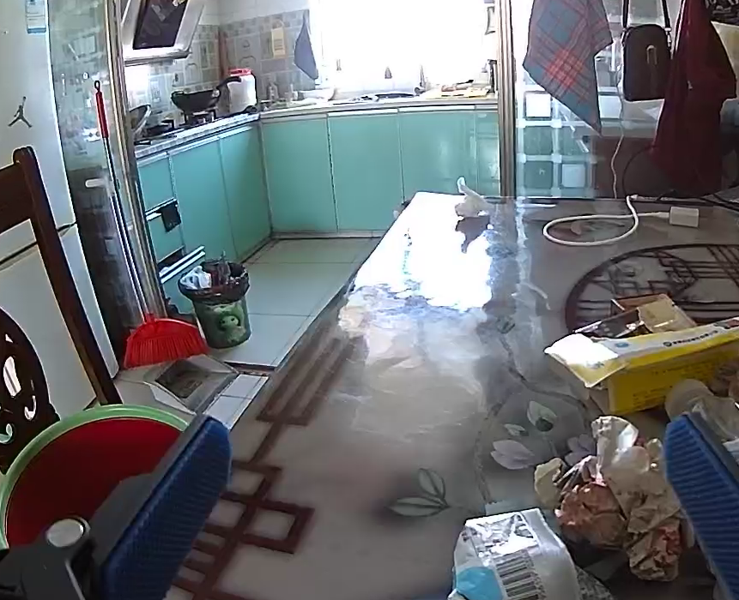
**Pixel 323,30 — depth? (in metres) Return JSON.**
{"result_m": 3.1}

**what depth is pixel 469,49 at
(in metres) Return JSON.**
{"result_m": 2.9}

**What is the true 3D distance from pixel 327,196 to pixel 186,183? (in metres) Return JSON.**
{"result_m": 0.9}

**Please report the distance between the lens and pixel 402,182. (in metres) Return JSON.**
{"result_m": 2.8}

**Report the depth difference of pixel 327,196 with respect to pixel 186,183. (in metres) Return JSON.**
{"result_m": 0.7}

**Depth to pixel 277,202, please. (in metres) Return JSON.**
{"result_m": 3.1}

**Estimate the distance from the camera to pixel 365,140. (in metres) Return JSON.**
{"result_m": 2.8}

